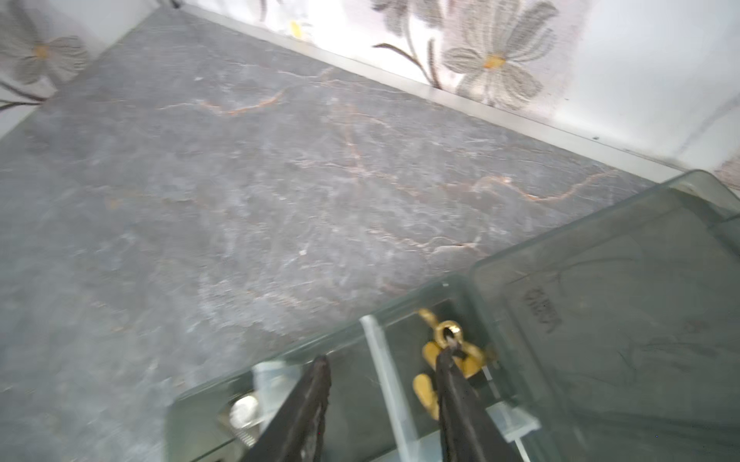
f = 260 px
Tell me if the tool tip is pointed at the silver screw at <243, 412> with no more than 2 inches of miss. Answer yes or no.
no
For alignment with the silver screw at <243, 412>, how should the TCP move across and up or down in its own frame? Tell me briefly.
Move the gripper 2.9 inches left and 2.6 inches down.
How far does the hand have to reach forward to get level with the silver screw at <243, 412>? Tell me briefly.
About 1.0 inches along the axis.
